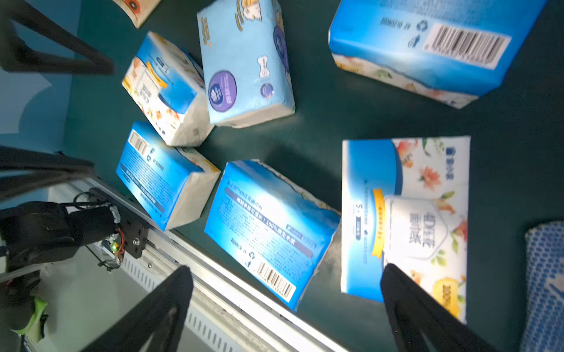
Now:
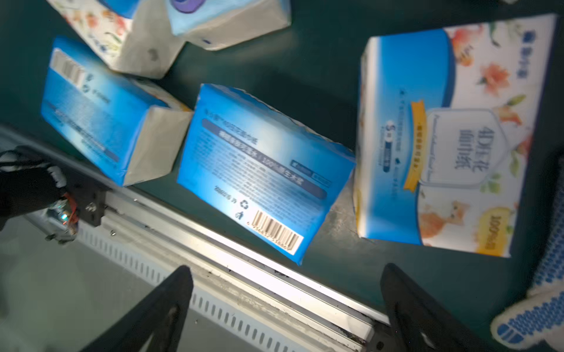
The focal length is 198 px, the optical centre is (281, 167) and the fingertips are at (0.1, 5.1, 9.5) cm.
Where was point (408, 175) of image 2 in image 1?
[375, 244]
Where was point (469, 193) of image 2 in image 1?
[422, 264]
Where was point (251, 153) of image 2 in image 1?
[258, 216]
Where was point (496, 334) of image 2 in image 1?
out of view
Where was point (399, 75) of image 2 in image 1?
[363, 169]
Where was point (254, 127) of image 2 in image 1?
[261, 198]
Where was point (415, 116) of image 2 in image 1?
[376, 199]
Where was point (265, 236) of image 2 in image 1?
[266, 283]
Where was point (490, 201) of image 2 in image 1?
[440, 272]
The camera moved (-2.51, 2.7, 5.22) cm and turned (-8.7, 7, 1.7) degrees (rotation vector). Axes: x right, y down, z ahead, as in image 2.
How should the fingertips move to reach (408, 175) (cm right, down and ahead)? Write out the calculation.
Match in image 1: (375, 244)
Lens distortion: small
Corrected for the turn = (375, 244) rotated by (8.7, -7, -1.7) degrees = (345, 206)
Parallax in x = 345 - 408 = -63 px
Pixels from centre = 345 - 281 = 64 px
Depth = (focal length * move right - pixels from centre * move ahead) / parallax = (198 * (-2.51) - 64 * 5.22) / (-63) = (-496.98 - 334.08) / (-63) = -831.06 / (-63) = 13.2 cm
Right of the camera = (x - centre x) * depth / focal length = (408 - 281) * 13.2 / 198 = 8.5 cm
Down from the camera = (y - centre y) * depth / focal length = (175 - 167) * 13.2 / 198 = 0.5 cm
From the fingertips = (right, down, depth) - fingertips = (8.5, 0.5, 13.2) - (0.1, 5.1, 9.5) = (8.4, -4.6, 3.7) cm
If I closed now, would that point be between the fingertips? no
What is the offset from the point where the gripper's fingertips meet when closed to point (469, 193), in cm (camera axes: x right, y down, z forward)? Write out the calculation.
Match in image 1: (422, 264)
Lens distortion: small
Corrected for the turn = (422, 264) rotated by (8.7, -7, -1.7) degrees = (384, 220)
Parallax in x = 384 - 469 = -85 px
Pixels from centre = 384 - 281 = 103 px
Depth = (focal length * move right - pixels from centre * move ahead) / parallax = (198 * (-2.51) - 103 * 5.22) / (-85) = (-496.98 - 537.66) / (-85) = -1034.64 / (-85) = 12.2 cm
Right of the camera = (x - centre x) * depth / focal length = (469 - 281) * 12.2 / 198 = 11.6 cm
Down from the camera = (y - centre y) * depth / focal length = (193 - 167) * 12.2 / 198 = 1.6 cm
From the fingertips = (right, down, depth) - fingertips = (11.6, 1.6, 12.2) - (0.1, 5.1, 9.5) = (11.5, -3.5, 2.7) cm
If I closed now, would that point be between the fingertips? no
